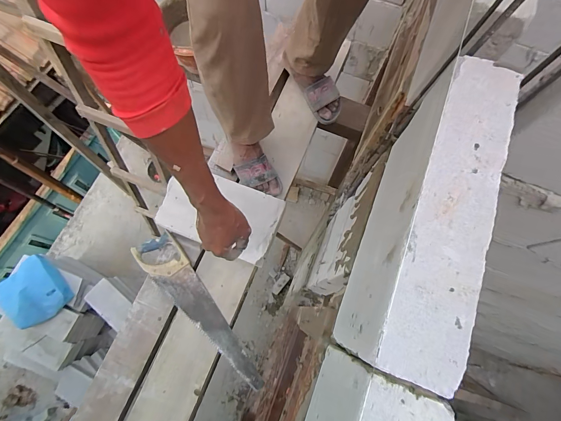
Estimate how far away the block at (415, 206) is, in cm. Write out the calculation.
Opposite edges: (490, 61), (391, 374)
Physical span ~ 40.8 cm
Apparent span = sqrt((490 - 391)**2 + (374 - 61)**2) = 328 px
Focal length ~ 300 px
Depth = focal length * physical span / apparent span = 300 * 40.8 / 328 = 37.3 cm
